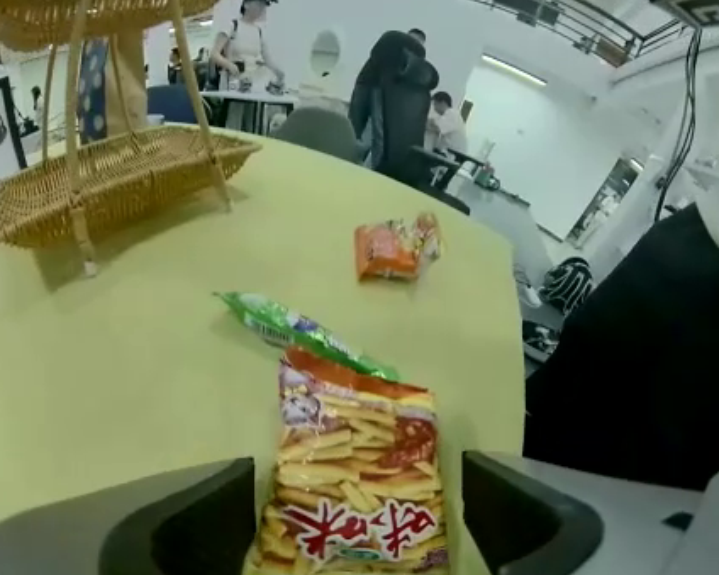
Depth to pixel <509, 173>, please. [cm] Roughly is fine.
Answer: Roughly 437 cm.
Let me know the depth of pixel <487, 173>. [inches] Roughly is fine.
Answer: Approximately 166 in.
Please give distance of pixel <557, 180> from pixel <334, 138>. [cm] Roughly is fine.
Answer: ~498 cm
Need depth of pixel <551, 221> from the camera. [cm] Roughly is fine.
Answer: I'd estimate 438 cm.
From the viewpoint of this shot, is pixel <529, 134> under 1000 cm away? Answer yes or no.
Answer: yes
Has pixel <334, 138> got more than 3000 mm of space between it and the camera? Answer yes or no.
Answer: no
